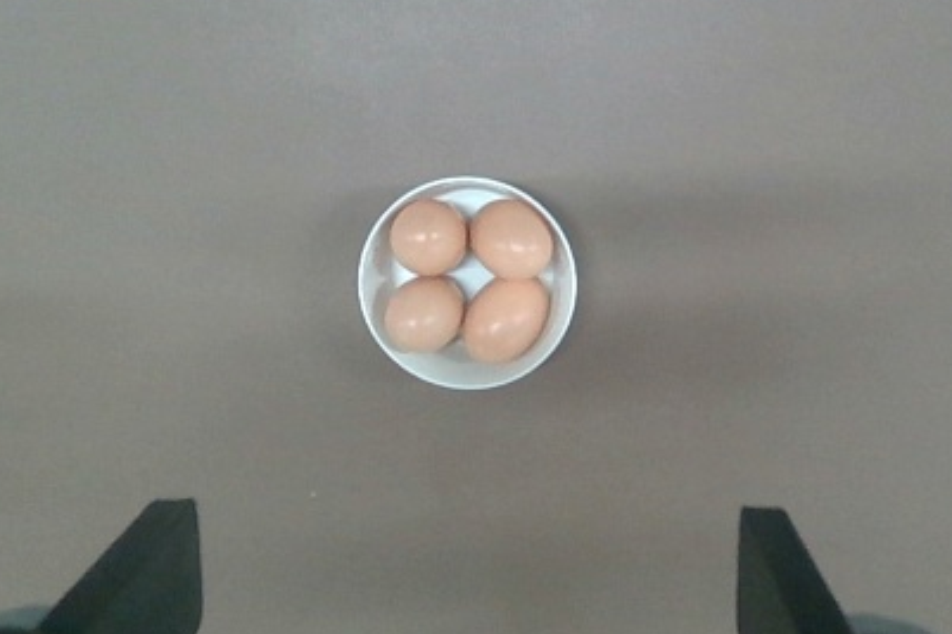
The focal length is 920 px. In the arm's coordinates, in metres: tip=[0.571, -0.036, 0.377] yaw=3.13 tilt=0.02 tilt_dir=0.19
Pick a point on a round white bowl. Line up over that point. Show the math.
Round white bowl: at (371, 312)
Where the gripper would land: (522, 234)
Offset right in the image ≈ -0.084 m
Offset up in the image ≈ -0.044 m
Image right, in the arm's axes = (cos(yaw), sin(yaw)) = (cos(3.13), sin(3.13)) = (-1.000, 0.012)
Image up, in the arm's axes = (-sin(yaw), cos(yaw)) = (-0.012, -1.000)
Move = offset right × image right + offset up × image up = -0.084 × (-1.000, 0.012) + (-0.044) × (-0.012, -1.000) = (0.085, 0.043) m
New position = tip + move = (0.571, -0.036) + (0.085, 0.043) = (0.656, 0.007) m
Distance to move = √(0.085² + 0.043²) = 0.095 m
Lined up before the move (within 0.02 m)? 0.095 ≥ 0.02, so no
